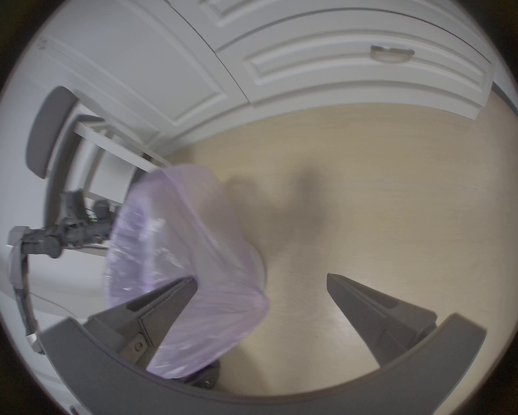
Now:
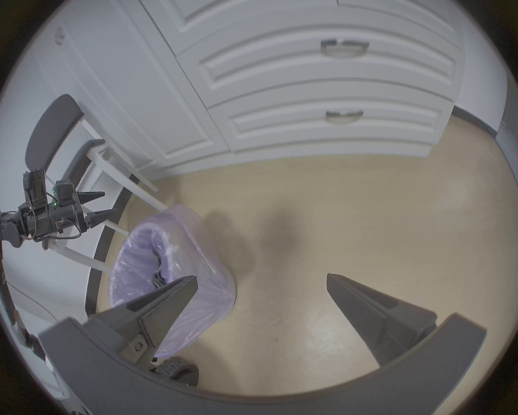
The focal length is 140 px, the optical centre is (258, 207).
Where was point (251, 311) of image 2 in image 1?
[286, 301]
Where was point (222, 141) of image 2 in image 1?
[238, 92]
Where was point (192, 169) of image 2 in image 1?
[206, 134]
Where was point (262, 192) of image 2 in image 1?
[293, 149]
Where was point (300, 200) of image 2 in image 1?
[346, 156]
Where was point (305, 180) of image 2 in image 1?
[349, 132]
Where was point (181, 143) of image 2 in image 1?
[189, 103]
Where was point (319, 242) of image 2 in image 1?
[376, 211]
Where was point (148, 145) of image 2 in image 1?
[153, 114]
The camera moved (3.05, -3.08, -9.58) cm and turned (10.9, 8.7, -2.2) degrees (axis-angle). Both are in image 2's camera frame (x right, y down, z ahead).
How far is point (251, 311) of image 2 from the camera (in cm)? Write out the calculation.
Same point in image 1: (286, 301)
Lens distortion: too large to triangulate
Estimated depth ~ 31.0 cm
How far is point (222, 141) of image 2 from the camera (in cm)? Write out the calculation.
Same point in image 1: (238, 92)
Lens distortion: too large to triangulate
Estimated depth ~ 48.3 cm
